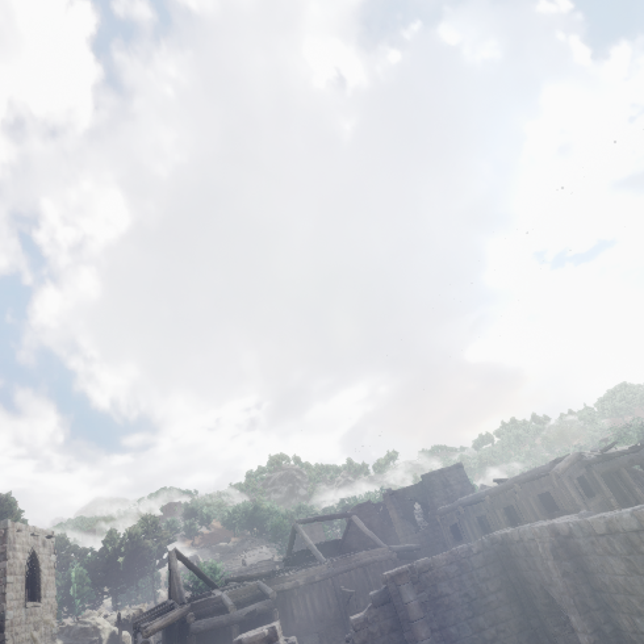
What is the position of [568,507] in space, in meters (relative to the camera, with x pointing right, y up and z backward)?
(11.14, -8.71, -19.85)

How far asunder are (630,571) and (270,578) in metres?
22.6

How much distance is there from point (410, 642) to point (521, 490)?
979cm

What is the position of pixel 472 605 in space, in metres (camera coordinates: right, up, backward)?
(5.78, -11.24, -16.46)

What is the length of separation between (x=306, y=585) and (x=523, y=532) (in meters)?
15.8

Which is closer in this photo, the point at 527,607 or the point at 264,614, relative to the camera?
the point at 527,607

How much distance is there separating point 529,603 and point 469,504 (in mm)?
8238

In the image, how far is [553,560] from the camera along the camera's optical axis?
514 inches

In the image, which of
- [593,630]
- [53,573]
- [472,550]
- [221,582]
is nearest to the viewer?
[593,630]

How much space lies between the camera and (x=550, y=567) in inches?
527

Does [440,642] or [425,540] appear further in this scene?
[425,540]

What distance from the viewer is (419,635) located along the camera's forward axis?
15462 millimetres

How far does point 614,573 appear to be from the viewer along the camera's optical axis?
37.4 feet

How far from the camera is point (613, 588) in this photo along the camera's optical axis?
1159 cm

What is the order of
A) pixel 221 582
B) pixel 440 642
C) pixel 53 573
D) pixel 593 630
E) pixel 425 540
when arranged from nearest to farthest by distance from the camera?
pixel 593 630, pixel 440 642, pixel 53 573, pixel 425 540, pixel 221 582

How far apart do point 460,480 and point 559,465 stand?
723 inches

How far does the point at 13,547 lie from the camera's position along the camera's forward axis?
22201 millimetres

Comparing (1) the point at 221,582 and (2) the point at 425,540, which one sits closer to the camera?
(2) the point at 425,540

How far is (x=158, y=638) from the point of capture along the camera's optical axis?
150 feet

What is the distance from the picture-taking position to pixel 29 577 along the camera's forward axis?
76.5 feet

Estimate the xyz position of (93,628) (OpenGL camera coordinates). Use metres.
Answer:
(-21.75, -29.36, -36.79)

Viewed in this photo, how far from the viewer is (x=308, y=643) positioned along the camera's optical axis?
1187 inches

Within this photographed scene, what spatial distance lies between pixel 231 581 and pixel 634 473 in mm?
28546
